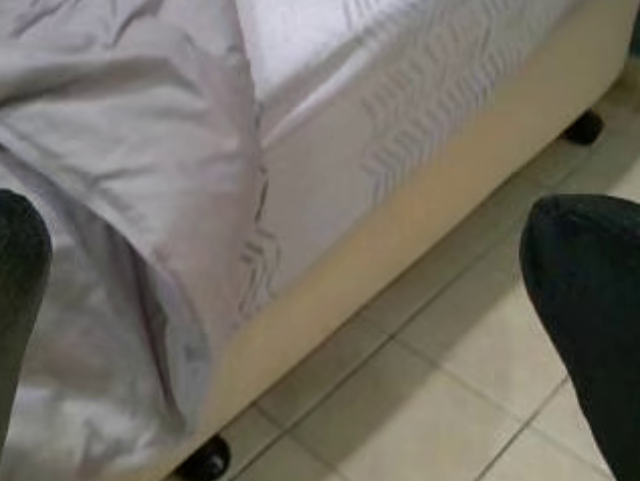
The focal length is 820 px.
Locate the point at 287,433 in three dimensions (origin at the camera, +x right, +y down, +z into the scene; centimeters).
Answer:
(-3.7, 20.6, 91.0)

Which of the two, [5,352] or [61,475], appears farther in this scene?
[61,475]

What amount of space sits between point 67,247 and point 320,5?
0.35 m

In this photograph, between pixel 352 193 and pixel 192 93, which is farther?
pixel 352 193

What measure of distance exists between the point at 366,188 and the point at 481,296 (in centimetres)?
29.6

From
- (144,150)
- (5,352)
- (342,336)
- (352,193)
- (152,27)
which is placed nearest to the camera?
(5,352)

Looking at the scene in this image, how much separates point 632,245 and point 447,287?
38.62 inches

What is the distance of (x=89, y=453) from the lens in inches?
22.38

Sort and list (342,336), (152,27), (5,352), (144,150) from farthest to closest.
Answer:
(342,336) → (152,27) → (144,150) → (5,352)

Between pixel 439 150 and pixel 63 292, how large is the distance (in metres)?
0.49

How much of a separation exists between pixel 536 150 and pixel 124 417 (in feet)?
2.42

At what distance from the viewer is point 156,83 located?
57.1 centimetres

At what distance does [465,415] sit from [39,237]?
0.87 m

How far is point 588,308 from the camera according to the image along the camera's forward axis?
0.10 metres

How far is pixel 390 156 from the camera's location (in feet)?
2.75

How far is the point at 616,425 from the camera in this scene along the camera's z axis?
0.297 feet

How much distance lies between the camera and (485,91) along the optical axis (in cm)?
94.6

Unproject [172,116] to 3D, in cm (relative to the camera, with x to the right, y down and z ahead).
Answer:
(-10.3, -8.6, 56.2)

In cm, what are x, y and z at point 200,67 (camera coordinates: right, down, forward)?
(-8.8, -12.7, 59.2)

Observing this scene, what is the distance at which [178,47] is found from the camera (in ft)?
1.95

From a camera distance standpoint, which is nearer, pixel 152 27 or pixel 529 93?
pixel 152 27

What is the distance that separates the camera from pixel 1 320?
0.280 feet

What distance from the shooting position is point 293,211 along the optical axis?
743mm
